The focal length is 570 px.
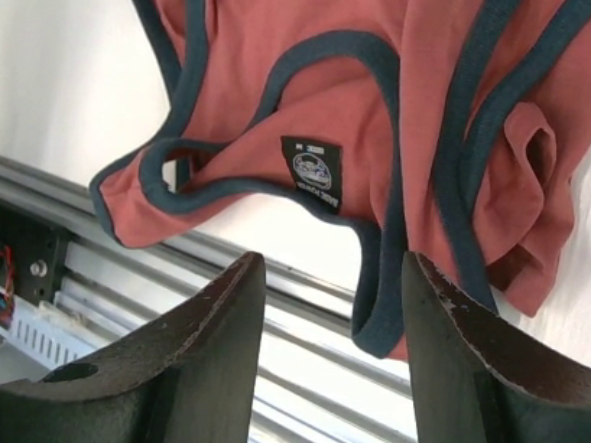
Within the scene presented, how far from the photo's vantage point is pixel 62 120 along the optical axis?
48.3cm

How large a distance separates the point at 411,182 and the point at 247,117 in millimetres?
149

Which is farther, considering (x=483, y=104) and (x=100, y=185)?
(x=100, y=185)

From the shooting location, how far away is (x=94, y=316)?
461 mm

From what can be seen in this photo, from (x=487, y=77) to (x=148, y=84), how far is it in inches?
10.23

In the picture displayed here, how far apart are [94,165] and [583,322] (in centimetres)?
36.8

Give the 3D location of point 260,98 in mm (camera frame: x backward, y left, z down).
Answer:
(-356, 21, -77)

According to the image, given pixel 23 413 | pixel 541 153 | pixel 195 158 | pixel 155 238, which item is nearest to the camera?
pixel 23 413

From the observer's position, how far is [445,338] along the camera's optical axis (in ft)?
0.30

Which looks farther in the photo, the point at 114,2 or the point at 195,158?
the point at 114,2

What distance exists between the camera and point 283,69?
0.33m

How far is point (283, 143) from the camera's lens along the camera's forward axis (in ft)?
1.07

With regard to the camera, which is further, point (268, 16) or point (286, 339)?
point (286, 339)

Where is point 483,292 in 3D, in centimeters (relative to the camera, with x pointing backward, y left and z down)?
(-25.5, -8.6, 3.3)

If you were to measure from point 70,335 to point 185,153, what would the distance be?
0.21 m

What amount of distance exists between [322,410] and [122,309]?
18.3 cm

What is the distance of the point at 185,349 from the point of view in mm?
87

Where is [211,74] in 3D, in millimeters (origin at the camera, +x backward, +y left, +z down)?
(-375, 55, -97)

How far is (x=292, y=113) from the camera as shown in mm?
315

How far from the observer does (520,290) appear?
0.846 feet

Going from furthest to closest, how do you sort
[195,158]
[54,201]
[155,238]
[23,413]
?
[54,201] → [195,158] → [155,238] → [23,413]

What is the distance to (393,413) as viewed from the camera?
1.060ft

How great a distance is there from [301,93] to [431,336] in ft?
0.79
